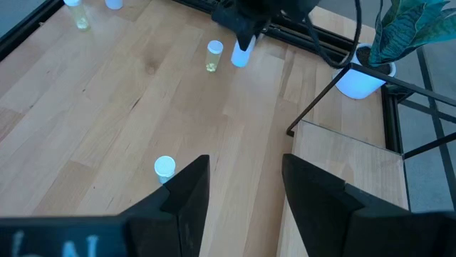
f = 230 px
Input: If the picture were flipped upside down, would the cap at (165, 163) be above the white bottle at (83, 25)?
[A] yes
[B] no
Output: [A]
Input: Gust hitting the white bottle at (83, 25) on its centre-facing side: would it move left or right in the photo?
[A] left
[B] right
Output: [A]
Input: If the picture were gradually cropped from its left side, which of the white bottle at (83, 25) or the cap at (165, 163) would survive longer?
[A] the white bottle
[B] the cap
Output: [B]
Input: Going from the bottom of the image toward the top, which do you get to later: the cap at (165, 163) or the white bottle at (83, 25)?
[A] the cap
[B] the white bottle
Output: [B]
Input: To make 'the cap at (165, 163) is ___ the camera than the white bottle at (83, 25)' false, which would you put in the blank, closer to or farther from?
[A] closer to
[B] farther from
Output: [B]
